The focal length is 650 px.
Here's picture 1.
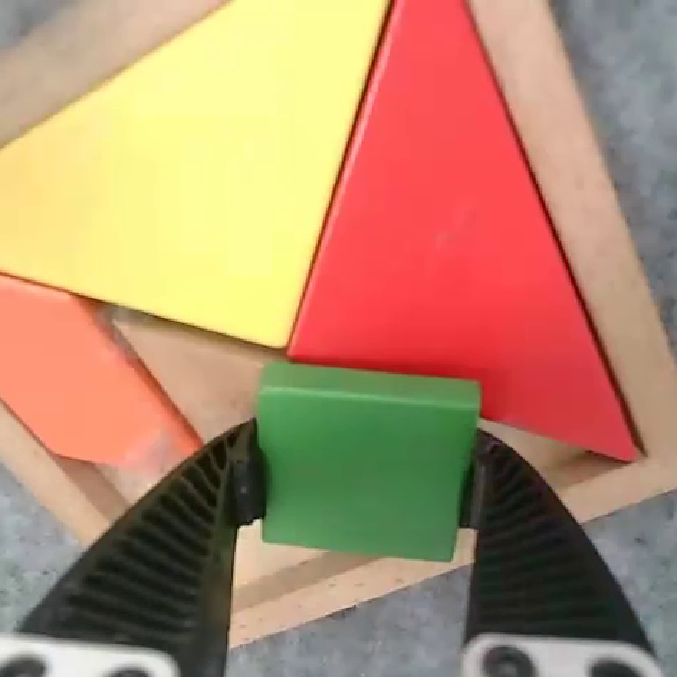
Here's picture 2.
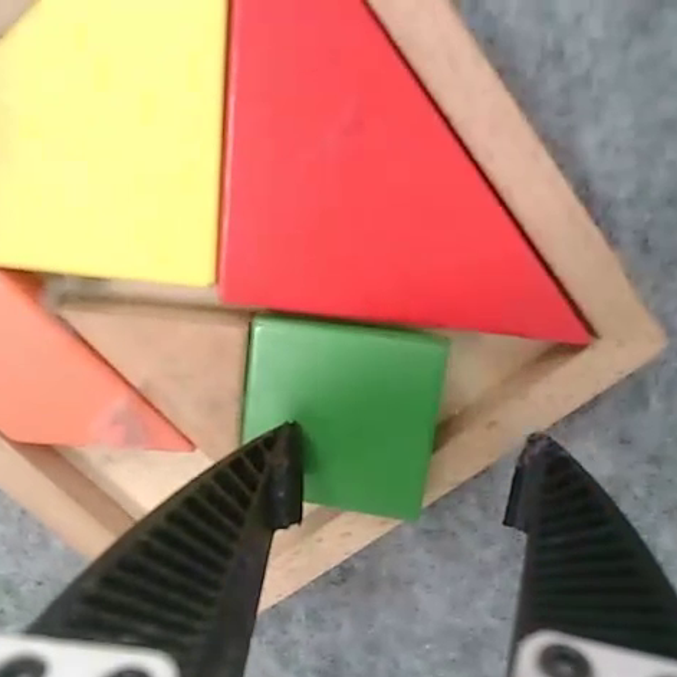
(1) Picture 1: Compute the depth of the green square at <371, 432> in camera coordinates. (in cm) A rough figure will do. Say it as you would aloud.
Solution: Eleven centimetres
